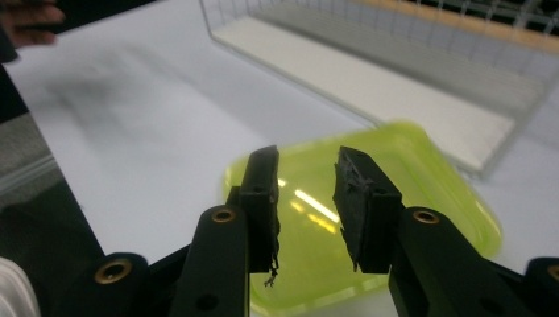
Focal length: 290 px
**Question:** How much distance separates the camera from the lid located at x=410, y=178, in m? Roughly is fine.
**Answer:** Roughly 0.24 meters from the viewpoint.

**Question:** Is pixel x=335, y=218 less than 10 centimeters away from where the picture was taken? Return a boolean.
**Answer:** false

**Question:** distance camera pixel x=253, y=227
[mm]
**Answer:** The depth is 77 millimeters.

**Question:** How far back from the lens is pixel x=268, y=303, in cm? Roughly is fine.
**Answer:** Looks like 19 centimeters.

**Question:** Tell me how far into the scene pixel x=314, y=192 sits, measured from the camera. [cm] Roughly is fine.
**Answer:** Around 24 centimeters.

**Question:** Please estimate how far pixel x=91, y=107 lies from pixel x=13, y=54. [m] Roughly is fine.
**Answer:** Somewhere around 0.10 meters.

